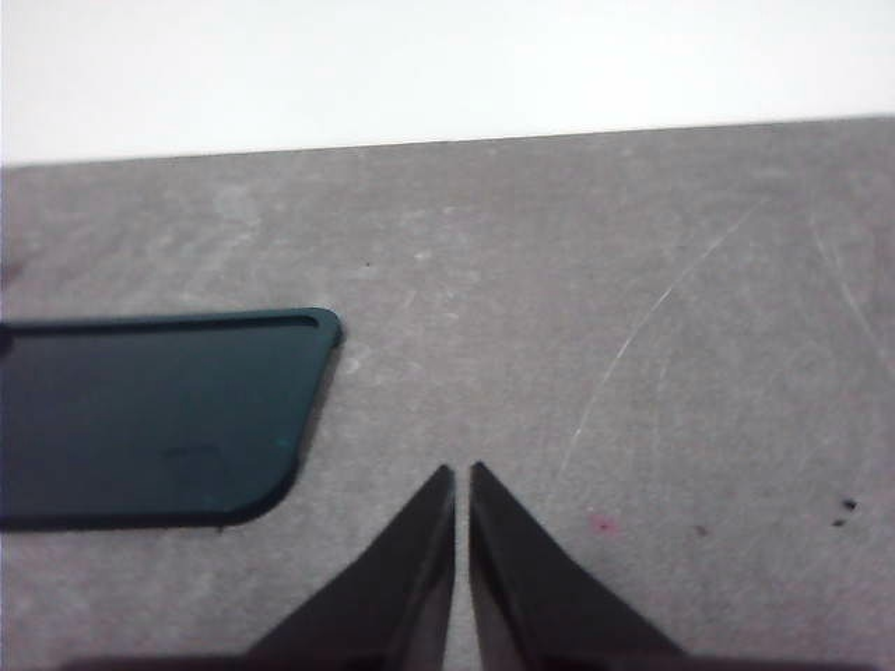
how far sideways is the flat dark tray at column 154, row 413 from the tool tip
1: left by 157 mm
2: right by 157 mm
1

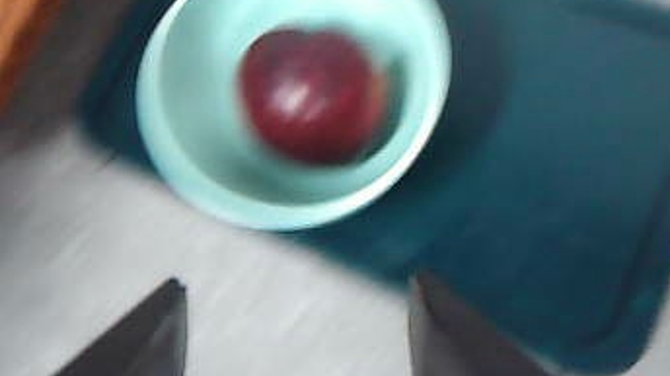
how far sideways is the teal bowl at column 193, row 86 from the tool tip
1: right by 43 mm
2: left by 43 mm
2

